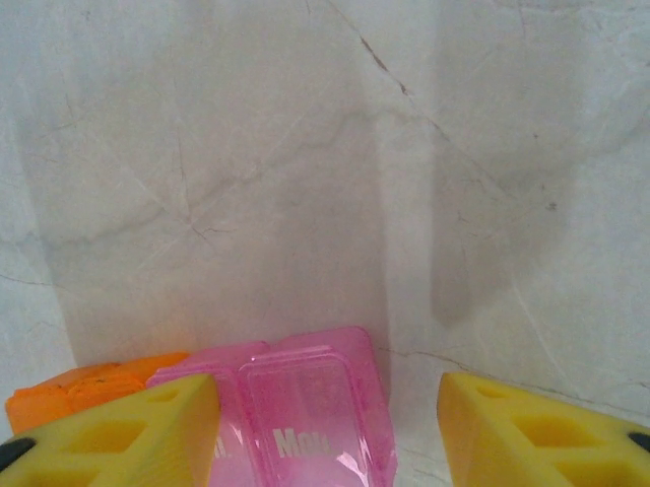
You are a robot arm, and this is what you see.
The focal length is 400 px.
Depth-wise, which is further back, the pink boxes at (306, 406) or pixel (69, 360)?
Pixel (69, 360)
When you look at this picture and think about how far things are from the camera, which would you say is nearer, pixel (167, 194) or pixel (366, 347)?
Pixel (366, 347)
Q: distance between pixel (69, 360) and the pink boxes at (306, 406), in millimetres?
About 105 millimetres
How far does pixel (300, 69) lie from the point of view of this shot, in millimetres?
About 101 millimetres
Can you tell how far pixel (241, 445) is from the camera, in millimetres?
About 95 millimetres
